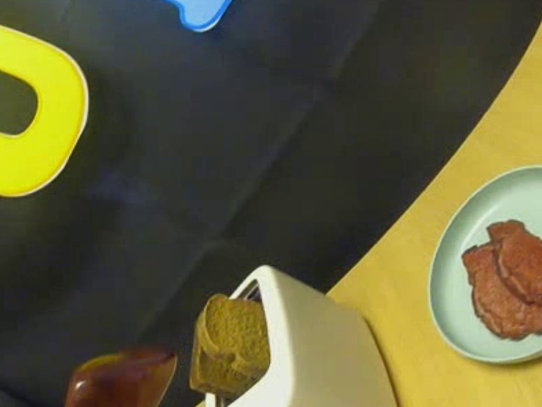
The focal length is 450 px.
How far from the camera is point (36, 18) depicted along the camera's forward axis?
515 mm

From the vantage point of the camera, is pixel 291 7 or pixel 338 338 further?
pixel 291 7

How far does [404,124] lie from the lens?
610 millimetres

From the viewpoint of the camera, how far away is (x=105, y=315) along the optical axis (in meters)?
0.682

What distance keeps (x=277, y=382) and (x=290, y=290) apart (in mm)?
136

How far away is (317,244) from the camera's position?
0.676 m

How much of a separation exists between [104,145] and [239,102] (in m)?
0.202

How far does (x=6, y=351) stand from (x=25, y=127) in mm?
483

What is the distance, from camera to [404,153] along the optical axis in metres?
0.627

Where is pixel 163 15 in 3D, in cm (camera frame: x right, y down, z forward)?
(-11.4, -28.7, 53.6)

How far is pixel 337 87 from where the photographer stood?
0.587 metres

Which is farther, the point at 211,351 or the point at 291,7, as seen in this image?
the point at 291,7

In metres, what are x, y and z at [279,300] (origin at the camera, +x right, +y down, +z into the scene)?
(0.010, 0.105, 0.428)

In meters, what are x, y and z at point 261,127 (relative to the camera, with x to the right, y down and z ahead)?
(-0.008, -0.116, 0.604)

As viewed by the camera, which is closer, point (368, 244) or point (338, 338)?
point (338, 338)

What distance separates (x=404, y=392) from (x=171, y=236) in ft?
1.351

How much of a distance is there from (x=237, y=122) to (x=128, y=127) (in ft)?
0.491

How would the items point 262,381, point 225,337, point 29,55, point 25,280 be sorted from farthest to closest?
point 25,280
point 29,55
point 225,337
point 262,381

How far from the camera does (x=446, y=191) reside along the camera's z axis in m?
0.586

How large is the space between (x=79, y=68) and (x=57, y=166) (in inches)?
6.71

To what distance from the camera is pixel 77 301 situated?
0.668m

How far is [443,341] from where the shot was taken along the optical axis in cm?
43.7

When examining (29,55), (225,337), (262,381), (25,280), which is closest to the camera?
(262,381)
